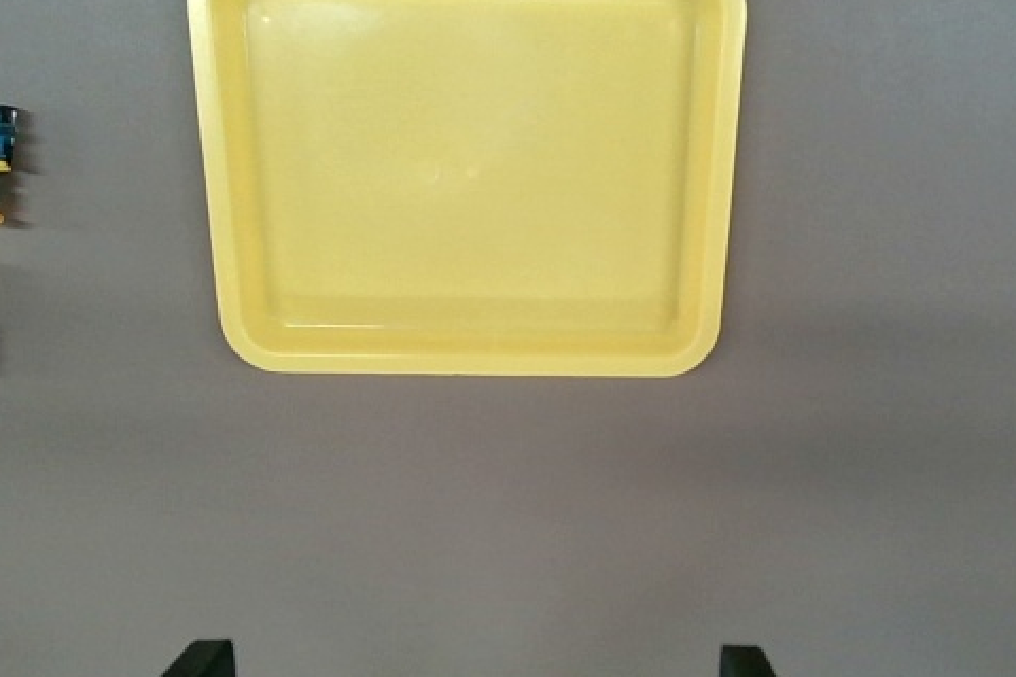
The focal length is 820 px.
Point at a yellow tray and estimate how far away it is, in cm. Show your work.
Pixel: (467, 151)
Edge pixels: (202, 155), (734, 163)
Size in pixels = √((734 − 202)² + (163 − 155)²) = 532 px
Physical size ≈ 33.6 cm
Distance from the camera = focal length × physical size ÷ size in pixels = 820 × 33.6 ÷ 532 = 51.8 cm
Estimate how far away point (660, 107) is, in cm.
53.2
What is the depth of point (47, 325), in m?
0.575
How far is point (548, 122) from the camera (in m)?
0.534
